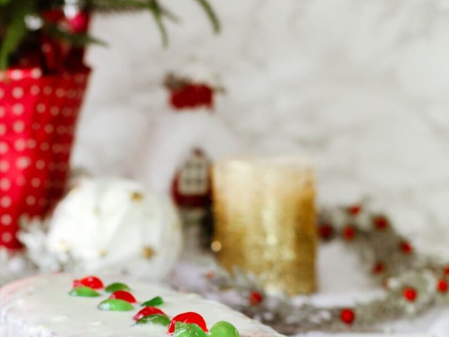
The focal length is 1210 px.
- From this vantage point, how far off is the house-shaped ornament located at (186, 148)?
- 1075 millimeters
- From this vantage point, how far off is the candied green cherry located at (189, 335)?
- 661 millimeters
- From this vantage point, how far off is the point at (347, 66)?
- 1224 millimeters
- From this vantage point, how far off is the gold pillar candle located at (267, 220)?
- 1014 millimeters
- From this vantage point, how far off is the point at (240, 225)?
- 1024 millimeters
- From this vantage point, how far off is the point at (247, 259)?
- 1031 millimeters
